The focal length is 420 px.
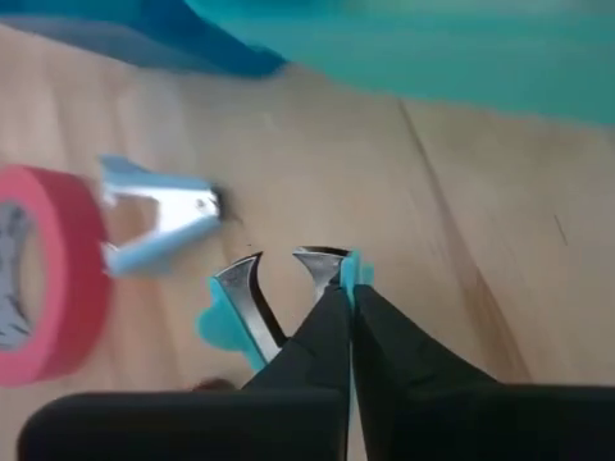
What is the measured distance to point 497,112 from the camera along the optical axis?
12.6 centimetres

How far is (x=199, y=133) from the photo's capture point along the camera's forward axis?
18.9cm

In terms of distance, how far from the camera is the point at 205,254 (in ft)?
0.60

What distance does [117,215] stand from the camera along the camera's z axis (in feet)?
0.71

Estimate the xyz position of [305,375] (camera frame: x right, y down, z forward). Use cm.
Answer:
(0.0, 2.1, 6.1)

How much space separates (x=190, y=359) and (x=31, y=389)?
0.14 metres

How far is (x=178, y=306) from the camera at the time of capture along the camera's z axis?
19.0 cm

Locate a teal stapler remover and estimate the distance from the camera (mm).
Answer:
[238,297], 132 mm

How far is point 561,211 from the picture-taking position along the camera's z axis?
116 mm

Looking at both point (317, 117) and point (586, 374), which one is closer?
point (586, 374)

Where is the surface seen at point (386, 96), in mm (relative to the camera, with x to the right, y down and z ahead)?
(27, -47, 145)

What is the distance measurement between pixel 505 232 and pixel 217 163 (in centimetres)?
11.9

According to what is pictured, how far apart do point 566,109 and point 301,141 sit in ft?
0.29

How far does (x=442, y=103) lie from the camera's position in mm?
135

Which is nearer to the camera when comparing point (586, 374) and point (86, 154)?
point (586, 374)

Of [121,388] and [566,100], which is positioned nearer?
[566,100]

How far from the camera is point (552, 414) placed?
0.113 feet

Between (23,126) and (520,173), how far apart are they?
293 millimetres
